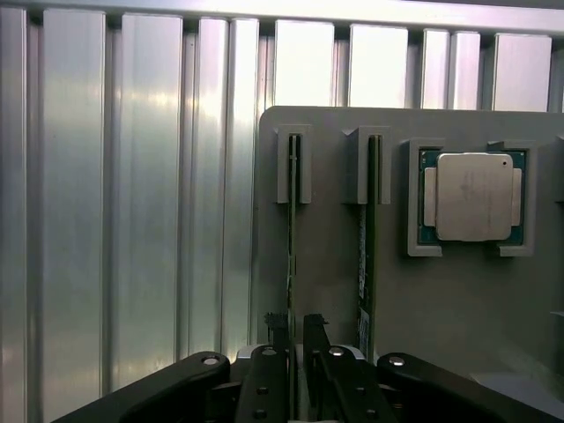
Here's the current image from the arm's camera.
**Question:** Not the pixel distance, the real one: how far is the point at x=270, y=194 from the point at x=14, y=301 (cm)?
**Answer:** 14.9cm

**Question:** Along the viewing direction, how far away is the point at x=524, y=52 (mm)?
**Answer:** 187mm

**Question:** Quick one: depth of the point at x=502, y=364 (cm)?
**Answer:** 18.7cm

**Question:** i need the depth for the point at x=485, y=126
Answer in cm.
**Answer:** 18.2cm

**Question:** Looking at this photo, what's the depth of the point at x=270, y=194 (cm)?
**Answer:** 18.0cm

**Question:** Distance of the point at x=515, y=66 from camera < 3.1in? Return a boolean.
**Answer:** false

